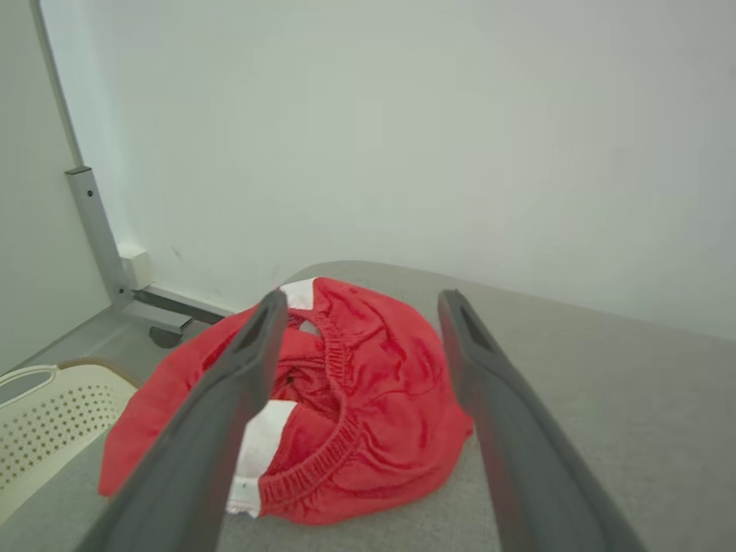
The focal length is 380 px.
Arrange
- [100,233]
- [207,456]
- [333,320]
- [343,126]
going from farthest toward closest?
1. [100,233]
2. [343,126]
3. [333,320]
4. [207,456]

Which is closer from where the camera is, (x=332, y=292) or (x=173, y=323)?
(x=332, y=292)

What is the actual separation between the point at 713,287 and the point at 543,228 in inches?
8.88

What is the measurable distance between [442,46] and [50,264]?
0.755 m

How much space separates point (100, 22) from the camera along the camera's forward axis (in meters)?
0.651

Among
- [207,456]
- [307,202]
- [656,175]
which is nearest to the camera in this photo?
[207,456]

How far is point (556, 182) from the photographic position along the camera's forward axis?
50.3 centimetres

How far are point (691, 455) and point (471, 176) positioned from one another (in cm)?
40.1

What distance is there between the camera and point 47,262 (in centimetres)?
65.3

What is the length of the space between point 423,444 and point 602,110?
457mm

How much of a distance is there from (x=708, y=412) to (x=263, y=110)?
2.157ft

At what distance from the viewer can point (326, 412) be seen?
24.2 cm

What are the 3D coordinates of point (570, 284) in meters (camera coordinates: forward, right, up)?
(0.542, 0.290, -0.012)

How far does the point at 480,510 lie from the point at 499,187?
43.0cm

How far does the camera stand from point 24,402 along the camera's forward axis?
0.548 metres

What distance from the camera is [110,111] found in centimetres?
71.7

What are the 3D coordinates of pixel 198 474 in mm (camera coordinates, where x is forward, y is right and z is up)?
(60, -29, -33)

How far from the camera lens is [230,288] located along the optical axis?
30.65 inches

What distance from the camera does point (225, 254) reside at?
2.456 feet

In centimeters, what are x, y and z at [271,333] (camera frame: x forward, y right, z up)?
(9.0, -2.4, -1.4)

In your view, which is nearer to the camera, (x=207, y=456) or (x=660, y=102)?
(x=207, y=456)

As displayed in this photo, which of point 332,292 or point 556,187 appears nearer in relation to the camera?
point 332,292

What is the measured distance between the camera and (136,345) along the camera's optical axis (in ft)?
2.691
